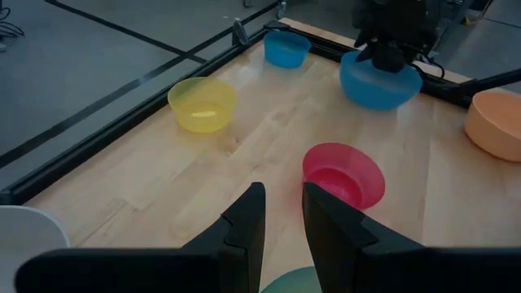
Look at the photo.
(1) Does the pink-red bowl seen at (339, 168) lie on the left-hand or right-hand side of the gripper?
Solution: right
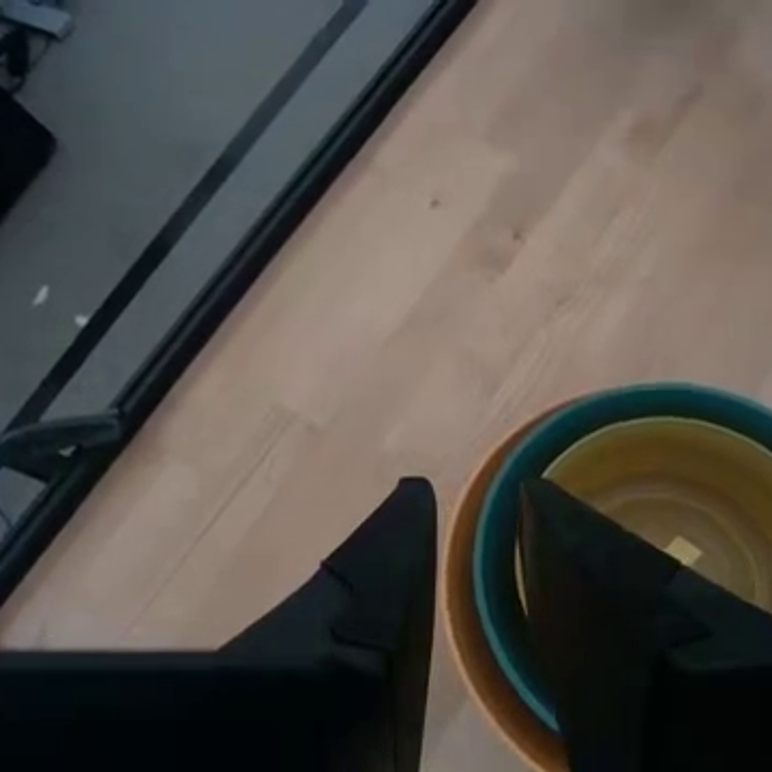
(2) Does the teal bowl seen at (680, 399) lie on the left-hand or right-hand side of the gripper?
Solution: right
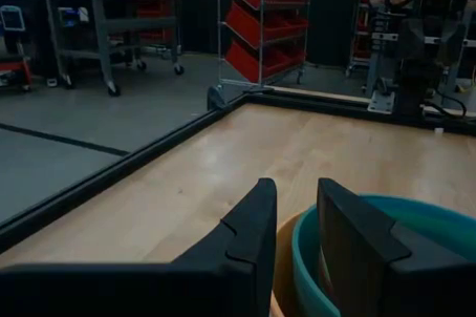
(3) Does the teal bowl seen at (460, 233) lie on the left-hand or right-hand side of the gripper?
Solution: right
